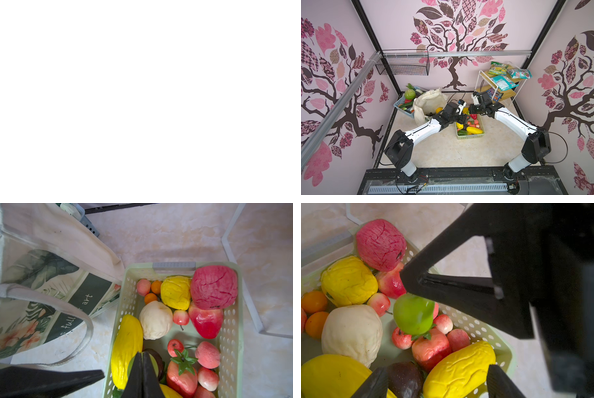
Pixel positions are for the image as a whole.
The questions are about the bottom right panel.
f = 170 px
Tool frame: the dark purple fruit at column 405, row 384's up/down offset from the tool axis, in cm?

down by 10.0 centimeters

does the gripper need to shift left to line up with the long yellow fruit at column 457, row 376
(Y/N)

N

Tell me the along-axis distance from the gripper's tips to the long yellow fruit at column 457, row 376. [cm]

6.9 centimeters

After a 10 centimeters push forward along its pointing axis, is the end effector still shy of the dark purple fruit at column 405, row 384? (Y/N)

N

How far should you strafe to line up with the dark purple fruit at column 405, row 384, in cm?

left by 3.4 centimeters

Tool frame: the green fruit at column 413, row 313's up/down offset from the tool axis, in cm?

up by 1.9 centimeters

